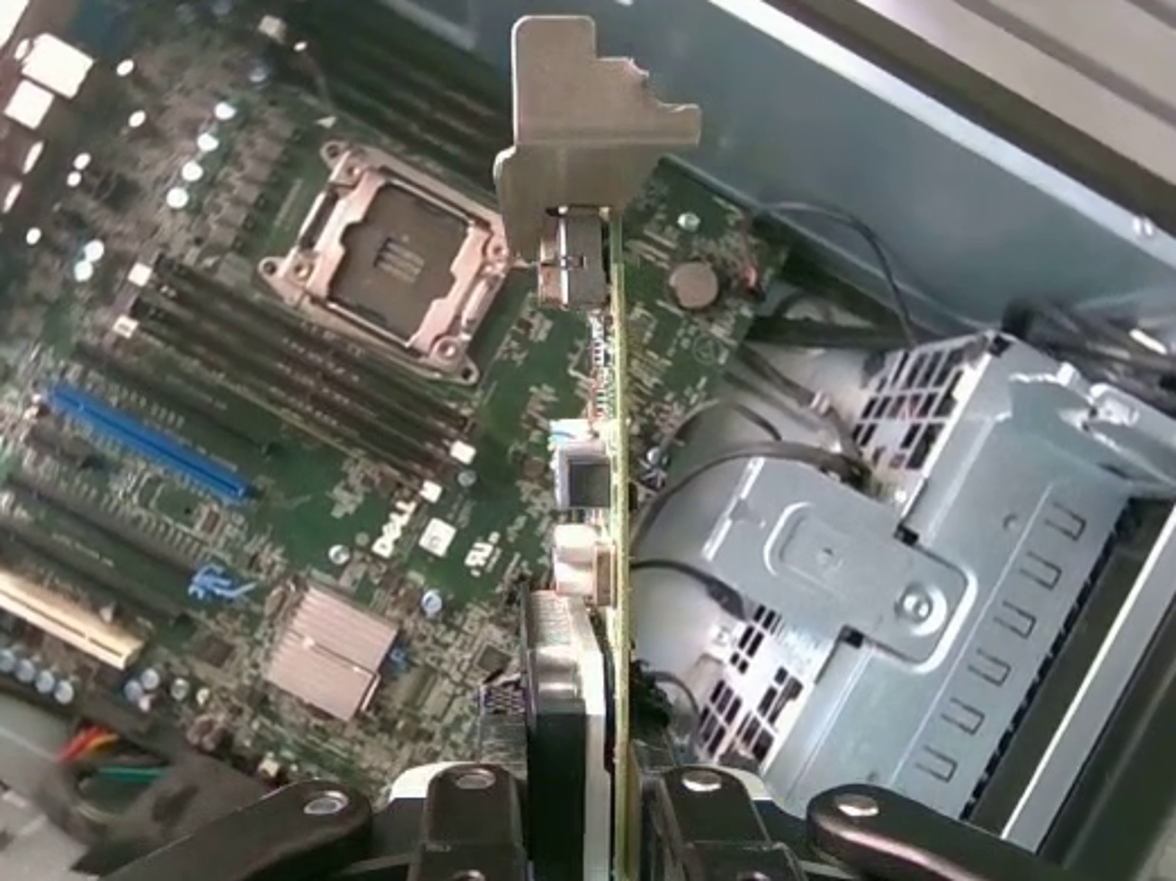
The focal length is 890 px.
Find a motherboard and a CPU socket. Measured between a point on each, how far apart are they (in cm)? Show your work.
Motherboard: at (233, 487), depth ≈ 36.6 cm
CPU socket: at (399, 262), depth ≈ 37.3 cm
Offset in the image plane ≈ 11.6 cm
Depth offset = 37.3 - 36.6 = 0.7 cm
Total distance = √(offset in the image plane² + depth offset²) = √(11.6² + 0.7²) = 11.6 cm
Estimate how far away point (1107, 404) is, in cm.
24.7
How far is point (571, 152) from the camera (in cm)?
12.9
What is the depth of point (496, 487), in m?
0.378
